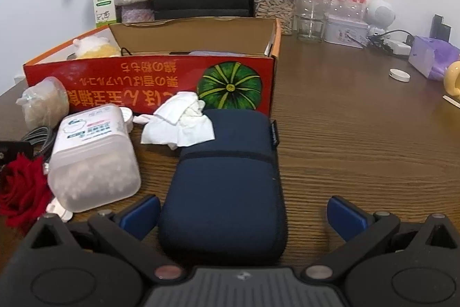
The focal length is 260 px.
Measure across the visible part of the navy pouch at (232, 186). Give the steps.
Physical size ≈ 6.9 cm
Edges: (170, 186), (281, 187)
Apparent size = √((281 − 170)² + (187 − 186)²) = 111 px
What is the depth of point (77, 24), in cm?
75.5
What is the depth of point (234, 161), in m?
0.166
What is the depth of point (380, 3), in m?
0.554
